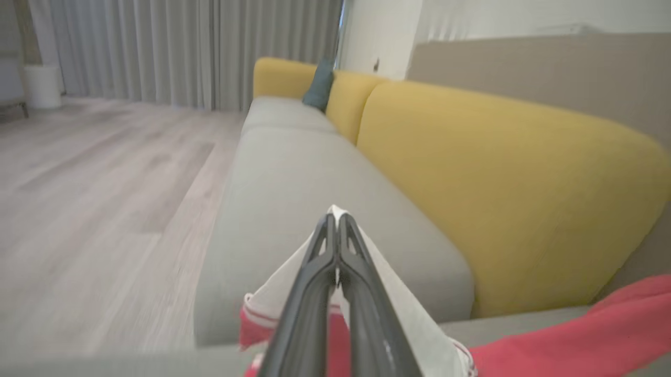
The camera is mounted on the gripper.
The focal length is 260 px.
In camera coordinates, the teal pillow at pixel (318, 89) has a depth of 7 feet.
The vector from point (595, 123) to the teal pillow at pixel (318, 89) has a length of 6 feet.
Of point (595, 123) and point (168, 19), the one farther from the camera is point (168, 19).
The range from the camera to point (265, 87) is 8 feet.
